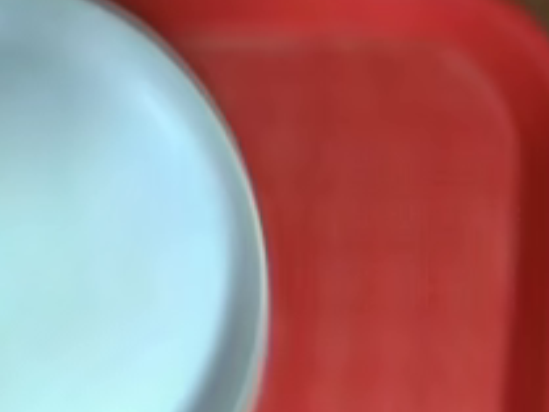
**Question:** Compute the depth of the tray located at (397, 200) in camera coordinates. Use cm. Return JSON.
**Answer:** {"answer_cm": 25}

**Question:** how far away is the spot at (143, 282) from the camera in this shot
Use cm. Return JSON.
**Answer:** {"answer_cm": 25}

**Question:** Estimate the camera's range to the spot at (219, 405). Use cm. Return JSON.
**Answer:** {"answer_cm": 24}

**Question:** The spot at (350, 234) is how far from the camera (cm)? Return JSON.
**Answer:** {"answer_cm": 25}

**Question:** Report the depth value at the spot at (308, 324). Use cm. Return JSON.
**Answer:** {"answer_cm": 25}

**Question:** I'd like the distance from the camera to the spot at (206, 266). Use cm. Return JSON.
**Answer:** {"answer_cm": 25}

